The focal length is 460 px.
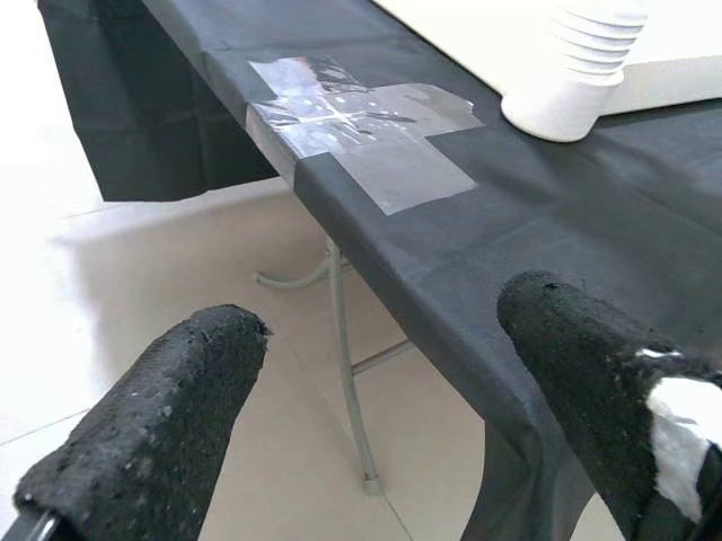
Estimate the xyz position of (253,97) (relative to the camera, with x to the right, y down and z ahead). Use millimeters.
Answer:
(-61, -91, 243)

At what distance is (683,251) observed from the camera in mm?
202

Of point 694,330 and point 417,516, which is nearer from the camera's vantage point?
point 694,330

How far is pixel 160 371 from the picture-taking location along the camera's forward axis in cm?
6.9

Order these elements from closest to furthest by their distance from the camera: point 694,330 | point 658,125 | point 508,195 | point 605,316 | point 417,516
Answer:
point 605,316 → point 694,330 → point 508,195 → point 658,125 → point 417,516

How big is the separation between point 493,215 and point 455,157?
0.046m

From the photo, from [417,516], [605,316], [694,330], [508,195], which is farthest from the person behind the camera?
[417,516]

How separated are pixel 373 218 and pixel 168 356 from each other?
12.5 centimetres

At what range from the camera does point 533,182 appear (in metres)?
0.225

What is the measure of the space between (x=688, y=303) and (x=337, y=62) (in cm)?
23.3

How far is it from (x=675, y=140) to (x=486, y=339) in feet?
0.724

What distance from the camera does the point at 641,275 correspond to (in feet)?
0.609

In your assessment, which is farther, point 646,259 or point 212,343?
point 646,259

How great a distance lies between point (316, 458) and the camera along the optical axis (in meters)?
0.799

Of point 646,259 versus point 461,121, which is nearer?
point 646,259

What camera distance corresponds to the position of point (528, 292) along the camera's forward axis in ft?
0.307

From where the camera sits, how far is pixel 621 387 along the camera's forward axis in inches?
2.57

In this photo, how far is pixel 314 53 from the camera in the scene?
29.4 cm

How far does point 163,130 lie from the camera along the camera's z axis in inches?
34.44

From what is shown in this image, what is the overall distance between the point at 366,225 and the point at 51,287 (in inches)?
39.59

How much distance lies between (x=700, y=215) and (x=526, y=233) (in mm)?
102

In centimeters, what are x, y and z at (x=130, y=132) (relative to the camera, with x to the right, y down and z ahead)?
(-44.6, -25.5, 85.4)

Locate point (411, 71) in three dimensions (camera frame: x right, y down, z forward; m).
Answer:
(0.028, -0.128, 0.296)
